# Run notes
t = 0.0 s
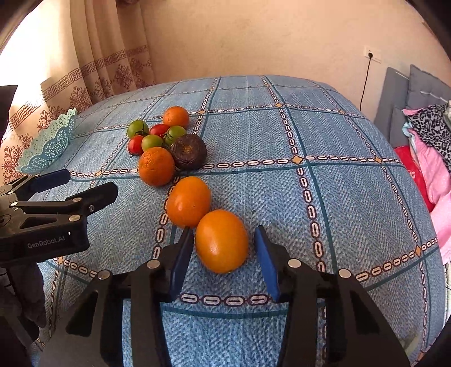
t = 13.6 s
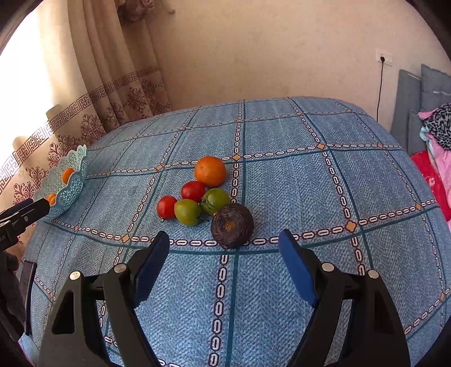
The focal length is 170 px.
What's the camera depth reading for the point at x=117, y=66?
53.3 cm.
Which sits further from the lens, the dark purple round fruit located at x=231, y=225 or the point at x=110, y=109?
The point at x=110, y=109.
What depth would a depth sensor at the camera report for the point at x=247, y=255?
14.9 cm.
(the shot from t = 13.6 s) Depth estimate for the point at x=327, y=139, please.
22.8 cm.
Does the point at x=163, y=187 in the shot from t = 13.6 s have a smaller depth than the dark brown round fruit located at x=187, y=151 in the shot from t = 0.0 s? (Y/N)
N.
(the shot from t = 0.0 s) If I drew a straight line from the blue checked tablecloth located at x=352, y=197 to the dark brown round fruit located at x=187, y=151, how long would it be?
17.0 cm.
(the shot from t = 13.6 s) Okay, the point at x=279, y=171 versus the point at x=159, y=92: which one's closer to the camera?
The point at x=279, y=171.
